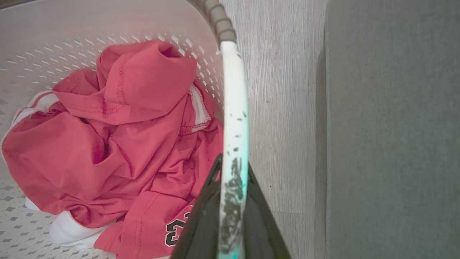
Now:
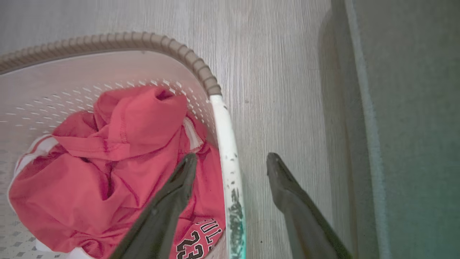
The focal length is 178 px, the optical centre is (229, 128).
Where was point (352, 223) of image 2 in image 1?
[326, 179]
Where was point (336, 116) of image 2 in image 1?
[323, 114]
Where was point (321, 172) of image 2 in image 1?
[310, 148]
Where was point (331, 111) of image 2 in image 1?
[321, 110]
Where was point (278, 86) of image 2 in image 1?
[288, 92]
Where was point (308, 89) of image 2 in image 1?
[307, 95]
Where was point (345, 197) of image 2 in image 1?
[324, 163]
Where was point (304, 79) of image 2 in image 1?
[305, 89]
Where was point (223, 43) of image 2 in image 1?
[254, 62]
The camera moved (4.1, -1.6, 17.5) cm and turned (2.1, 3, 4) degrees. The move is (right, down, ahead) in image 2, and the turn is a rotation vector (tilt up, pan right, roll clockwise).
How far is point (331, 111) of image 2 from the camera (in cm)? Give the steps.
Same point in image 1: (321, 110)
Lens distortion: small
Corrected for the turn = (321, 110) rotated by (-2.1, -3, -4) degrees = (308, 111)
Parallax in x = 308 - 331 = -23 px
Pixels from centre = 308 - 229 = 79 px
Depth = (focal length * move right - pixels from centre * move ahead) / parallax = (178 * 4.1 - 79 * 17.5) / (-23) = (729.8 - 1382.5) / (-23) = -652.7 / (-23) = 28.4 cm
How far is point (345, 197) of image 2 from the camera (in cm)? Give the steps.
Same point in image 1: (324, 163)
Lens distortion: small
Corrected for the turn = (324, 163) rotated by (-2.1, -3, -4) degrees = (315, 163)
Parallax in y = 163 - 197 = -34 px
Pixels from centre = 163 - 128 = 35 px
Depth = (focal length * move down - pixels from centre * move ahead) / parallax = (178 * (-1.6) - 35 * 17.5) / (-34) = (-284.8 - 612.5) / (-34) = -897.3 / (-34) = 26.4 cm
